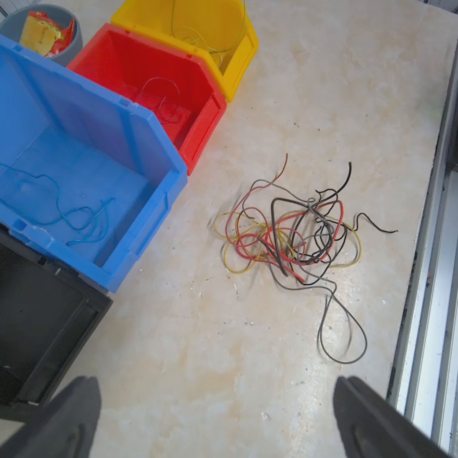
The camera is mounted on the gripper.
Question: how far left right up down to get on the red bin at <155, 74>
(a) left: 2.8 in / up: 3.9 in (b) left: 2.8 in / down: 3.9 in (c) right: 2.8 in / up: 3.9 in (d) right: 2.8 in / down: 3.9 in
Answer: (a)

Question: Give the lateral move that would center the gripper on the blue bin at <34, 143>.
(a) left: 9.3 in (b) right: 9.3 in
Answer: (a)

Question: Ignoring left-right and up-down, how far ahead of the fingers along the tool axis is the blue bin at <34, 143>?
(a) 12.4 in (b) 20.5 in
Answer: (a)

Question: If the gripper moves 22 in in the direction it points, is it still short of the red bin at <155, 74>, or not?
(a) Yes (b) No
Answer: (b)

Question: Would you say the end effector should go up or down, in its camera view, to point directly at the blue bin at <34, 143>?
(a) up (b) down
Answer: (a)

